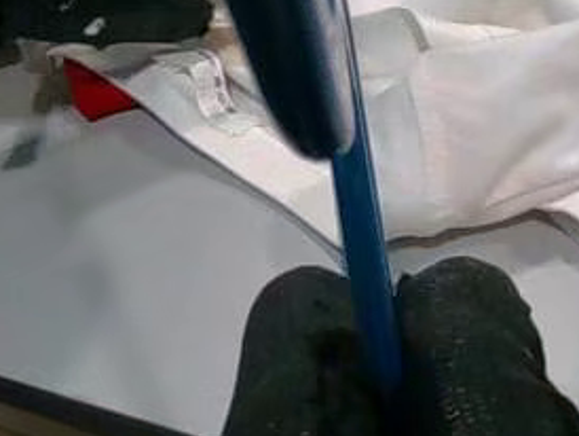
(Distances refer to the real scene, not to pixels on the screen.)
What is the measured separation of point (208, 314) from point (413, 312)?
0.176 metres

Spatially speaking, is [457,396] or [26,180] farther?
[26,180]

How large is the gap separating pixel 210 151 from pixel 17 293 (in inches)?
3.04

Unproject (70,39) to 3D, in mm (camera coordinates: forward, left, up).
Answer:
(293, 73, 60)

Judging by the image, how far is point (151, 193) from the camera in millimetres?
300

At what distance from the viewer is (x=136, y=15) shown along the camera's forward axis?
293 millimetres

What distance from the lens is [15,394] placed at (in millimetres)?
257

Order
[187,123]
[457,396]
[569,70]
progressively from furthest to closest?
[187,123]
[569,70]
[457,396]

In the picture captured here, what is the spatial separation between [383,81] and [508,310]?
0.610 feet

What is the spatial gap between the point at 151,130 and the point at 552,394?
275 millimetres

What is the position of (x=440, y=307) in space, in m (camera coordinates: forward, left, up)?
(0.078, -0.014, -0.008)

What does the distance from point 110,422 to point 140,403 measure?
0.042ft

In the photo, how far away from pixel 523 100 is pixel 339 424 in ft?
0.609

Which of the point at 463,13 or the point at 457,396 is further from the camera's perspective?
the point at 463,13

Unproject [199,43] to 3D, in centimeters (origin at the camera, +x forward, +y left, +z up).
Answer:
(31.2, 3.2, 6.3)

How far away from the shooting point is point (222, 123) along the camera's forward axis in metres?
0.284

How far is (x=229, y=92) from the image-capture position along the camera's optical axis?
0.292 metres

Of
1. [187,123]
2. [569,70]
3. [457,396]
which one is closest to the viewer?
[457,396]

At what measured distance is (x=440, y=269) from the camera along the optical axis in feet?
0.276

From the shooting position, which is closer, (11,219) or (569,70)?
(569,70)

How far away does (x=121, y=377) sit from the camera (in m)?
0.240

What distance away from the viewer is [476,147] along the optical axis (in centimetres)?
22.7

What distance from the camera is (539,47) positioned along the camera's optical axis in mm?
231
